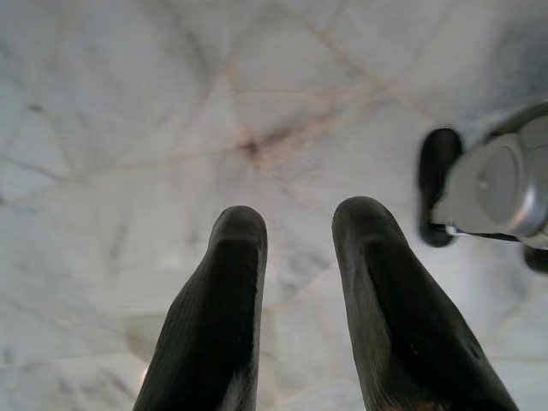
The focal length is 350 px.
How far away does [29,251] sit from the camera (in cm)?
81.3

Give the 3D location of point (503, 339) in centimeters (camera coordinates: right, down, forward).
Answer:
(39.6, 23.6, 60.6)

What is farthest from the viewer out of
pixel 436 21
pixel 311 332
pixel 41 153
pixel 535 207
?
pixel 41 153

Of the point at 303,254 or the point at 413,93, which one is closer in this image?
the point at 413,93

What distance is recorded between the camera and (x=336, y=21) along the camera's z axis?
57.4cm

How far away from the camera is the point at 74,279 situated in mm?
798

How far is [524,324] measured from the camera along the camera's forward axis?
59.4 cm

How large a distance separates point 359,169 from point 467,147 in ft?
0.579

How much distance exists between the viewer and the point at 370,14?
0.568 m

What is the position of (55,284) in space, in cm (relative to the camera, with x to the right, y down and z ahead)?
(-51.7, 18.7, 81.0)

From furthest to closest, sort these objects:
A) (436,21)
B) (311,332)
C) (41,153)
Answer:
(41,153) > (311,332) > (436,21)

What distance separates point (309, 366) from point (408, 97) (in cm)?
53.0

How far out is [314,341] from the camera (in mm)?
673

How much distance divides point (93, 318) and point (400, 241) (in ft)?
2.912

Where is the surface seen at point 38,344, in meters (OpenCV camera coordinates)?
(-0.576, 0.339, 0.841)

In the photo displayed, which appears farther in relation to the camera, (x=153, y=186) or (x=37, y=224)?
(x=37, y=224)

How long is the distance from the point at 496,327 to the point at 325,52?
21.96 inches

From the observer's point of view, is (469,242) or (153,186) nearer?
(469,242)

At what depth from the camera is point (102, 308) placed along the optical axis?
2.599 feet

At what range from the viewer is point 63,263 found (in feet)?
2.618

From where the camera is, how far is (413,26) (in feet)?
1.826

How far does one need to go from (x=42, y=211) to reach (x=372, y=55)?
77.4 cm

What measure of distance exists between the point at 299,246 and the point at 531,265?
38.3 cm
